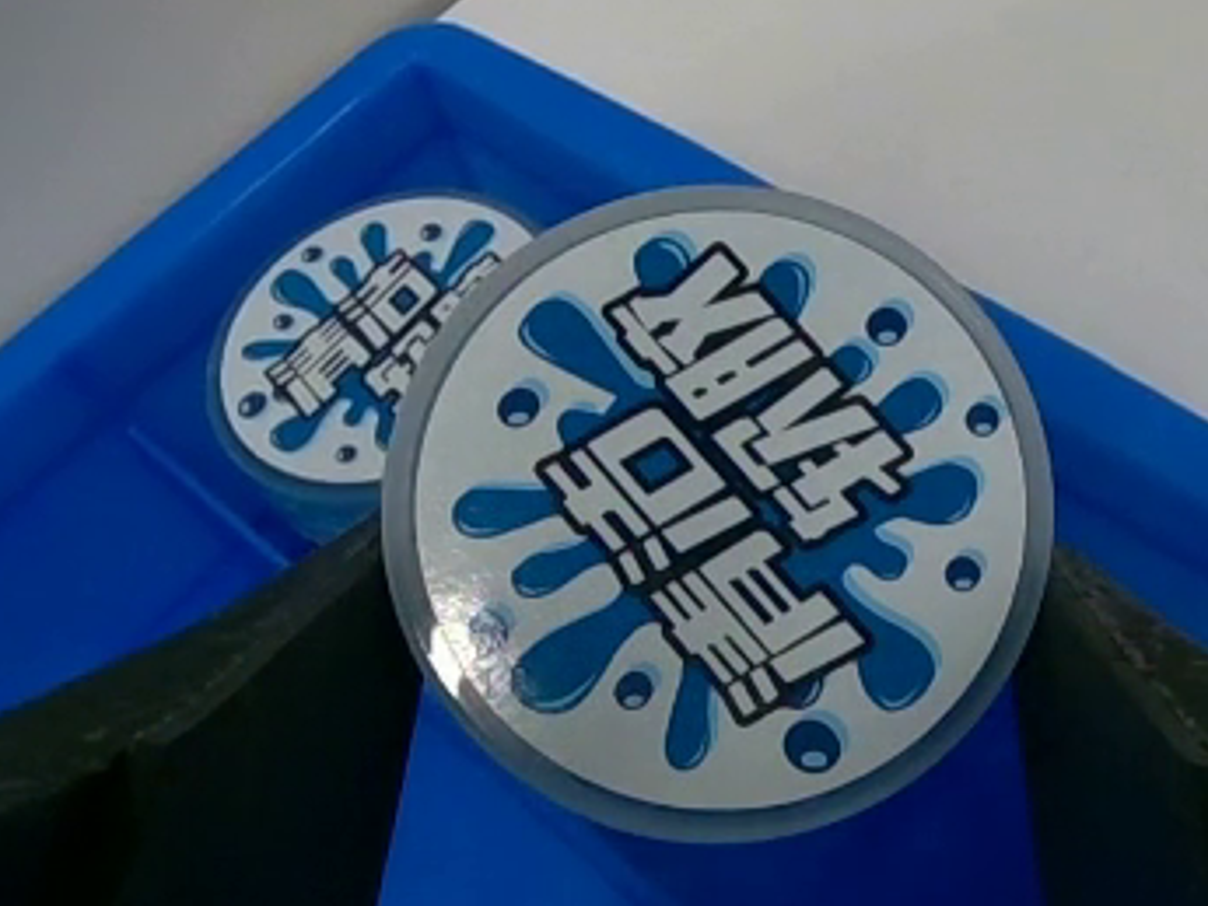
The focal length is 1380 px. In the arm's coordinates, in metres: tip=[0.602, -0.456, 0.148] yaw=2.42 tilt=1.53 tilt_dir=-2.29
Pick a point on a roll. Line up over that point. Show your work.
Roll: pixel (716, 491)
Where the gripper would land: (718, 568)
Gap right in the picture ~ 0.005 m
Gap up in the picture ~ -0.005 m (as if seen from straight overhead; perspective puts the point's pixel above the landing spot)
Picture right, in the arm's axes = (cos(yaw), sin(yaw)) = (cos(2.42), sin(2.42)) = (-0.751, 0.661)
Picture up, in the arm's axes = (-sin(yaw), cos(yaw)) = (-0.661, -0.751)
Move = gap right * picture right + gap up * picture up = 0.005 * (-0.751, 0.661) + (-0.005) * (-0.661, -0.751) = (0.000, 0.007) m
Goal = tip + move = (0.602, -0.456) + (0.000, 0.007) = (0.602, -0.449) m
Distance to move = sqrt(0.000**2 + 0.007**2) = 0.007 m
Lined up before the move (within 0.02 m)? 0.007 < 0.02, so yes
